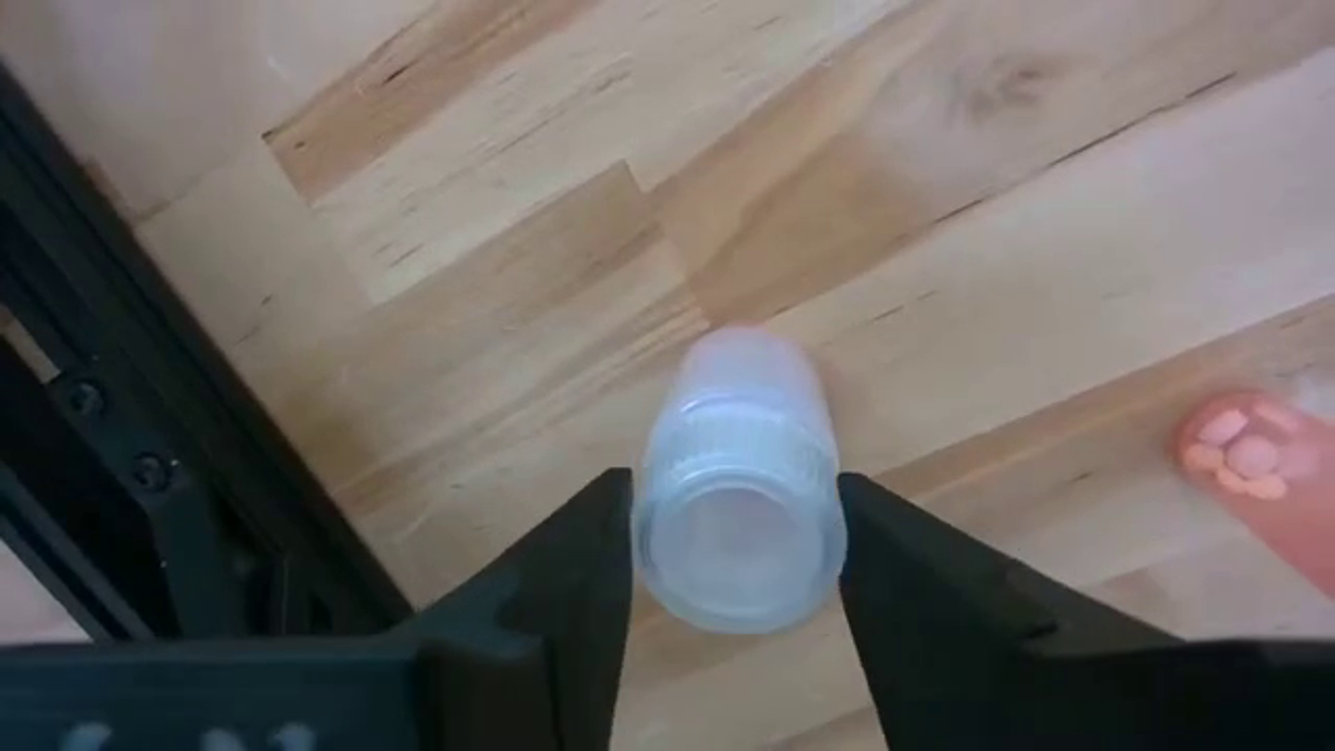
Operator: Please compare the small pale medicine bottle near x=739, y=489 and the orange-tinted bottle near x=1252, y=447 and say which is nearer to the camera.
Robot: the small pale medicine bottle
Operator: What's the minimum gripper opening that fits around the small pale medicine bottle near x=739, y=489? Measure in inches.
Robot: 1.2 in
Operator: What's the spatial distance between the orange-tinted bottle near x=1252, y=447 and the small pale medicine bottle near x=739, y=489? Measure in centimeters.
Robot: 12.1 cm
